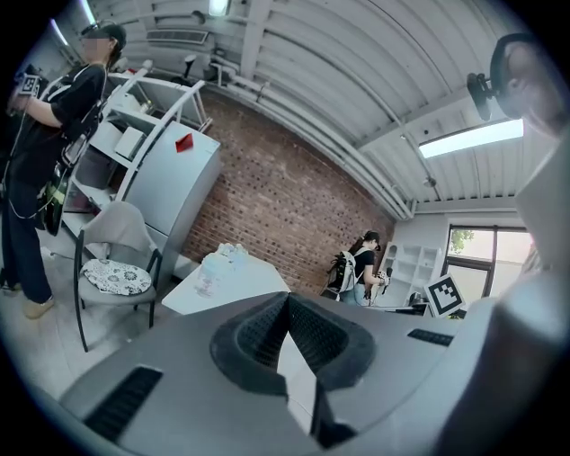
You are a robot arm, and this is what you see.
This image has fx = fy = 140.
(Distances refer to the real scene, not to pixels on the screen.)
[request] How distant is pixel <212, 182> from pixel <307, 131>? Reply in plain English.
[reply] My estimate is 1.44 metres.
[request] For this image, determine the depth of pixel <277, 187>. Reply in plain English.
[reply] That's 1.76 metres.
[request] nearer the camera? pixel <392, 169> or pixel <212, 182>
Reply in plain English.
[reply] I'd say pixel <212, 182>.
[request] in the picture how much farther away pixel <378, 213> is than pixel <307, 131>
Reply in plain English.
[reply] Pixel <378, 213> is 0.78 metres farther back.
